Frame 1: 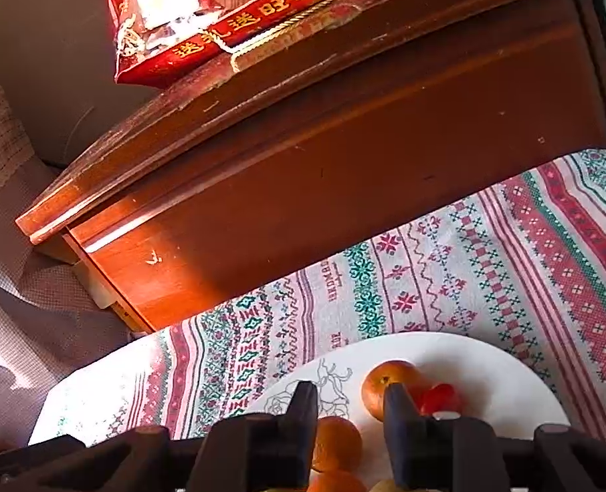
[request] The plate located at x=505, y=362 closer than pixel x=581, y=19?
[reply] yes
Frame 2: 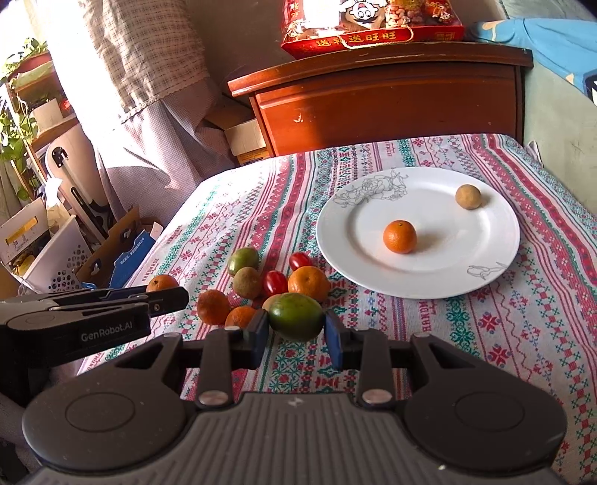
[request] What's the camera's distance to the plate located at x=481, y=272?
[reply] 7.0 inches
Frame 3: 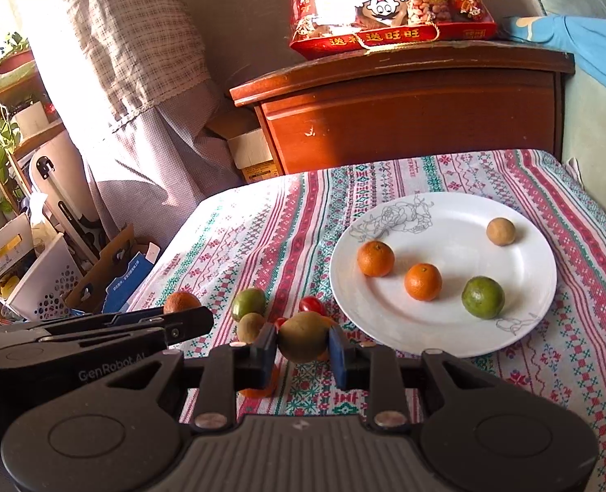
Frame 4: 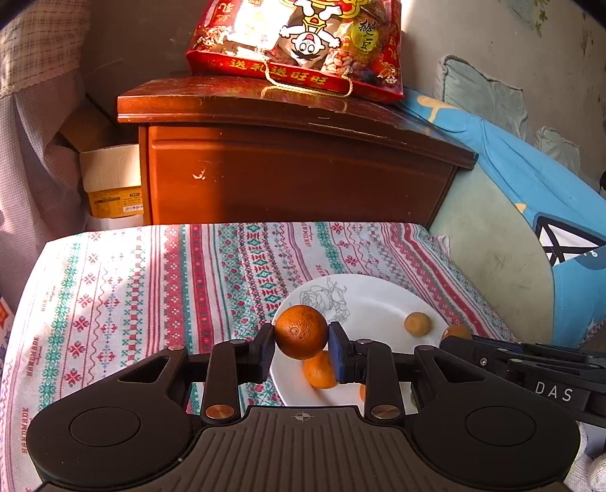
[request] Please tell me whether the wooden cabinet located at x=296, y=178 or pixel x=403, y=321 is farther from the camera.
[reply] the wooden cabinet located at x=296, y=178
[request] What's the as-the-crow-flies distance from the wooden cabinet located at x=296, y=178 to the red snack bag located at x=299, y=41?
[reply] 10.3 inches
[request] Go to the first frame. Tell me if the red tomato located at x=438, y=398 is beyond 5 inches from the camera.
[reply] yes
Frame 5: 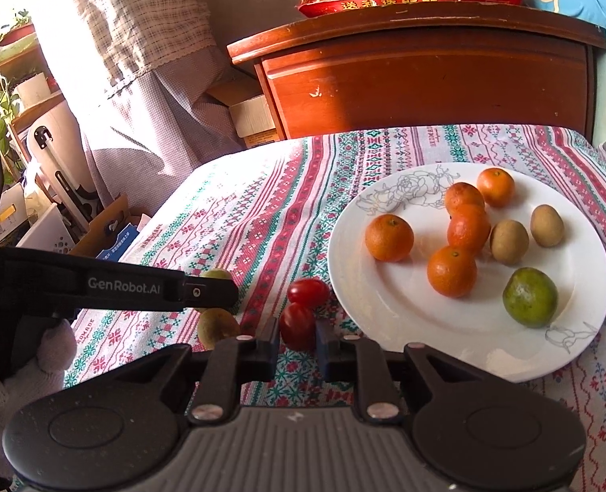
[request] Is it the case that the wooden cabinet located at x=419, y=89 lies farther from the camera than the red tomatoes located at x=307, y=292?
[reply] yes
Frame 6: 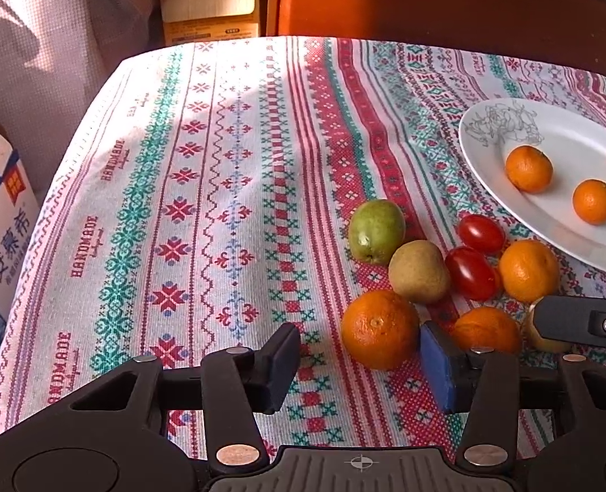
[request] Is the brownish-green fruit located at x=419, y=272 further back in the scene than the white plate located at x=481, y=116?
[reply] no
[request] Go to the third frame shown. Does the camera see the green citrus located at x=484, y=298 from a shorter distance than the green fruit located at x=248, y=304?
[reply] yes
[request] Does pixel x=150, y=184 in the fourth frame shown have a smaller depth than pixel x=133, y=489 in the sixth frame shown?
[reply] no
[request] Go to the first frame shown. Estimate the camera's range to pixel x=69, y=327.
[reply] 23.7 inches
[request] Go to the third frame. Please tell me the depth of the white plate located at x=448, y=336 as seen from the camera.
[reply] 7.3 inches
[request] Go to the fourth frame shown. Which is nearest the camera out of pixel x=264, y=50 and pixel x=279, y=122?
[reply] pixel x=279, y=122
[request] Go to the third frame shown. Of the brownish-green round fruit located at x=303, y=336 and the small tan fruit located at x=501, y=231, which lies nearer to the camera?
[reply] the brownish-green round fruit
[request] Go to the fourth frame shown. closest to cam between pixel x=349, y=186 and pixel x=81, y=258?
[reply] pixel x=81, y=258
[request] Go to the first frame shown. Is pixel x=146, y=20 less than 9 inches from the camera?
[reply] no
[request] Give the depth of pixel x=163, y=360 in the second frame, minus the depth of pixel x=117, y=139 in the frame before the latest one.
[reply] -16.6 inches
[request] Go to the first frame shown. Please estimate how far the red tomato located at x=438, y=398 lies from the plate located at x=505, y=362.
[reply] 1.5 inches
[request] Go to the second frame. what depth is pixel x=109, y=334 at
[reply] 4.9 inches
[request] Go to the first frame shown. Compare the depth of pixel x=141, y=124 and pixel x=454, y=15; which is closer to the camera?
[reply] pixel x=454, y=15
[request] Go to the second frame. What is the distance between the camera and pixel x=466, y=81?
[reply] 11.7 inches
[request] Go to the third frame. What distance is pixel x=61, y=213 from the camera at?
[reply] 24.2 inches
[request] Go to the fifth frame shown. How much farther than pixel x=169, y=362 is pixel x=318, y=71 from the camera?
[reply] 9.7 inches
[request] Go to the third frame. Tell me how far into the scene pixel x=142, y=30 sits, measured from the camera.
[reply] 16.9 inches
